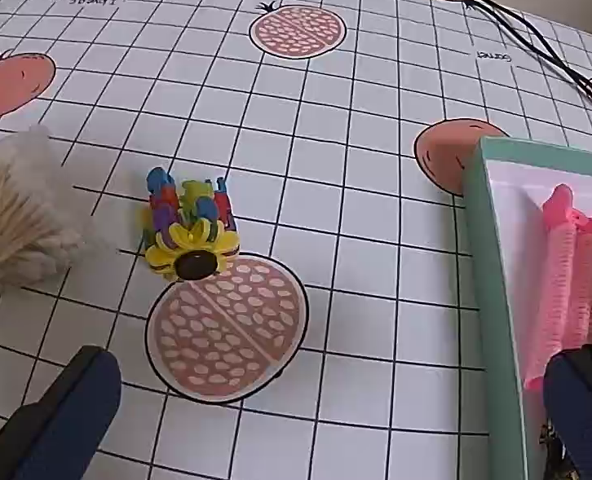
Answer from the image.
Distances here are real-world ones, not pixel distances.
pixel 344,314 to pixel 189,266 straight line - 2.7 in
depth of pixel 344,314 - 8.3 in
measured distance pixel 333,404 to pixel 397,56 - 9.2 in
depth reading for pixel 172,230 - 7.2 in
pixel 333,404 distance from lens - 7.5 in
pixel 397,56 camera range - 12.5 in
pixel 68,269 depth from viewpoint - 8.2 in
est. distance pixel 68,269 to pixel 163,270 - 2.0 in
